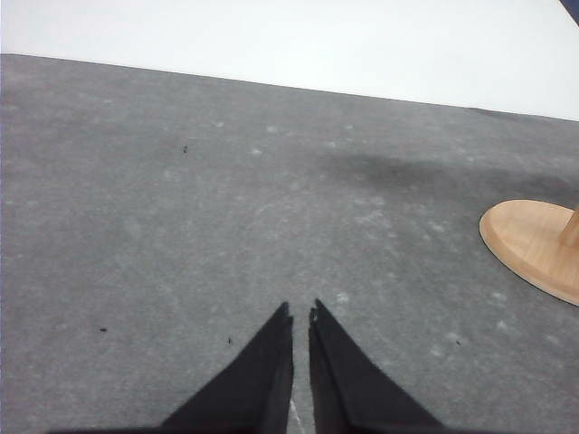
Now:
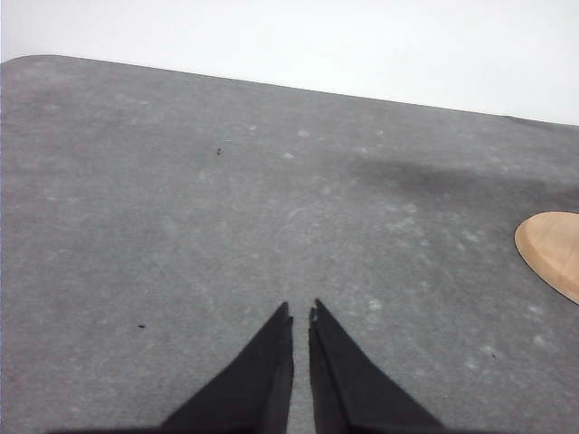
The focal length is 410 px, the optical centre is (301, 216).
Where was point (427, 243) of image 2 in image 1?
[394, 235]
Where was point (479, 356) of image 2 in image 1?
[444, 343]
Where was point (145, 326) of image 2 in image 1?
[106, 330]
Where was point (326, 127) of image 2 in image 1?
[295, 123]
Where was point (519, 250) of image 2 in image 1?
[484, 239]
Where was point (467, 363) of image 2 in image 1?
[432, 351]
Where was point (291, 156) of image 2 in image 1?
[260, 152]
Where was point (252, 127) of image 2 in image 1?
[220, 124]
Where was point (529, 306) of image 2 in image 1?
[493, 293]
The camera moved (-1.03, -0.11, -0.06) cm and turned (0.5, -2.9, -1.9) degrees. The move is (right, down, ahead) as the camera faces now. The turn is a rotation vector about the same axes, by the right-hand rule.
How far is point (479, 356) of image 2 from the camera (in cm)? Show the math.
Same point in image 1: (444, 343)
Lens distortion: small
Without the rotation = (444, 343) rotated by (-0.5, 2.9, 1.9) degrees = (464, 355)
Shift in x = 464 − 479 = -15 px
Pixels from centre = 464 − 301 = 163 px
Depth = (focal length × move right − pixels from centre × move ahead) / shift = (410 × (-1.03) − 163 × (-0.06)) / (-15) = (-422.3 − (-9.78)) / (-15) = -412.52 / (-15) = 27.5 cm
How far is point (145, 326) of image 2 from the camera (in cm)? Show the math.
Same point in image 1: (106, 330)
Lens distortion: small
Without the rotation = (106, 330) rotated by (-0.5, 2.9, 1.9) degrees = (127, 325)
Shift in x = 127 − 145 = -18 px
Pixels from centre = 127 − 301 = -174 px
Depth = (focal length × move right − pixels from centre × move ahead) / shift = (410 × (-1.03) − (-174) × (-0.06)) / (-18) = (-422.3 − 10.44) / (-18) = -432.74 / (-18) = 24.0 cm
